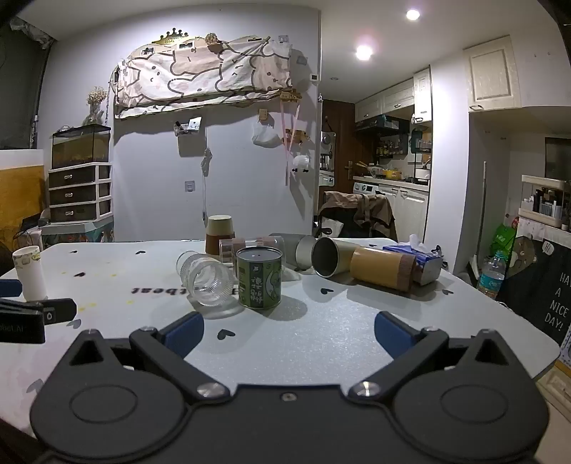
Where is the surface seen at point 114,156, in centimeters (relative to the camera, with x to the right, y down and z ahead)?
(-96.5, -50.0, 115.0)

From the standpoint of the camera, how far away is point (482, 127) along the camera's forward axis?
1368mm

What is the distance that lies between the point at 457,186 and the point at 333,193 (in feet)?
3.213

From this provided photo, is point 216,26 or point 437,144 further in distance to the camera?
point 437,144

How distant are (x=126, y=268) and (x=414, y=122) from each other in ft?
7.991

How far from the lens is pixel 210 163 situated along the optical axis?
127.3cm

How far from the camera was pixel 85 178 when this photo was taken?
96.5 cm

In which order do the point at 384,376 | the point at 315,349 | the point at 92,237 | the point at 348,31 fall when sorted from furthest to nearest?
the point at 348,31
the point at 92,237
the point at 315,349
the point at 384,376

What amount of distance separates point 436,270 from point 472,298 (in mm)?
105

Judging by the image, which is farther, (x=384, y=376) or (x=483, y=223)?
(x=483, y=223)

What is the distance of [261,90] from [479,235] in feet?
5.339

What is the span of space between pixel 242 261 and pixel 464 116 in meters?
1.847

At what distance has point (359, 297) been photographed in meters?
0.463

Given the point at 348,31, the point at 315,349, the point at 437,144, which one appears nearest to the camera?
the point at 315,349

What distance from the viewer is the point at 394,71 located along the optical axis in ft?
6.272

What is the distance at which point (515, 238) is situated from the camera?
1.183 m

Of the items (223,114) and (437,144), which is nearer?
(223,114)

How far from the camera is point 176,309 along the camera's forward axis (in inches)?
15.39

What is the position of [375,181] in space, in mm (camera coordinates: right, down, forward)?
(960, -763, 2868)

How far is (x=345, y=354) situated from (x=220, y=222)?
40.1 cm

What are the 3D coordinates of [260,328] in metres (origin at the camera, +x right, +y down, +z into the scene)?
(-0.043, 0.113, 0.362)

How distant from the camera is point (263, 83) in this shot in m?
1.160

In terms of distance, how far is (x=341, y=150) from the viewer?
340.6 centimetres
